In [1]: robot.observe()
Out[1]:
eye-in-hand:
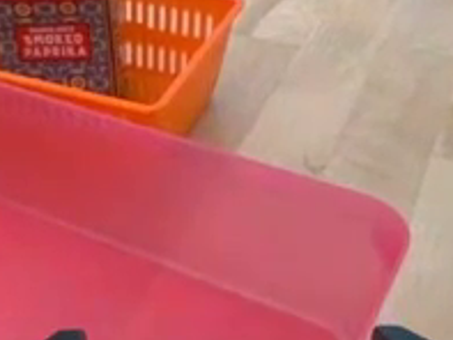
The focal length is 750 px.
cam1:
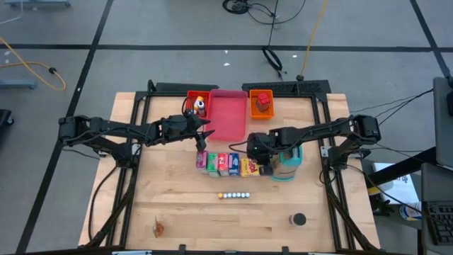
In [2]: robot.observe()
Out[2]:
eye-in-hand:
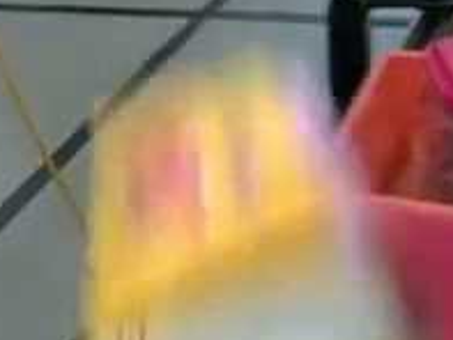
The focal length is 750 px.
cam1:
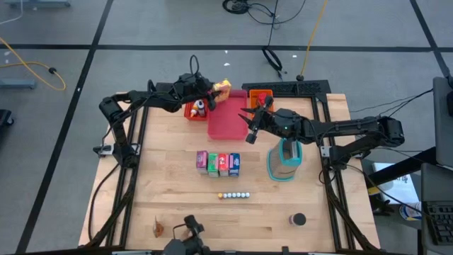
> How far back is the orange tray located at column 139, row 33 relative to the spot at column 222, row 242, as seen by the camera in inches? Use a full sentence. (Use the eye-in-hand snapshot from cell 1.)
The extra depth of the orange tray located at column 139, row 33 over the spot at column 222, row 242 is 4.5 in.
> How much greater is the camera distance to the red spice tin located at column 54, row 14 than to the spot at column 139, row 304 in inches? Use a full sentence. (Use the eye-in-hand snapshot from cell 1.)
With the spot at column 139, row 304 set to zero depth, the red spice tin located at column 54, row 14 sits at 2.2 in.
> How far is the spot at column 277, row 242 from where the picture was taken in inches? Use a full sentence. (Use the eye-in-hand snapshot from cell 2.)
The estimated depth of the spot at column 277, row 242 from the camera is 3.2 in.
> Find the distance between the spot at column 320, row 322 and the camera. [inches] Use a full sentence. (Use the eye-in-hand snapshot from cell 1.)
The distance from the camera to the spot at column 320, row 322 is 12.1 in.
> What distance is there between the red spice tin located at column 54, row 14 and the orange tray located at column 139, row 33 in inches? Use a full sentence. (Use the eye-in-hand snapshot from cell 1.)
Going straight from the red spice tin located at column 54, row 14 to the orange tray located at column 139, row 33 covers 2.6 in.
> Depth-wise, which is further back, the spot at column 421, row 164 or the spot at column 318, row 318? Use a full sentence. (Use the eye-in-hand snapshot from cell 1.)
Of the spot at column 421, row 164 and the spot at column 318, row 318, the one farther from the camera is the spot at column 421, row 164.
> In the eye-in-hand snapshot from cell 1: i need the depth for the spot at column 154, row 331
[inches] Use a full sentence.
Looking through the camera, the spot at column 154, row 331 is about 11.8 in away.
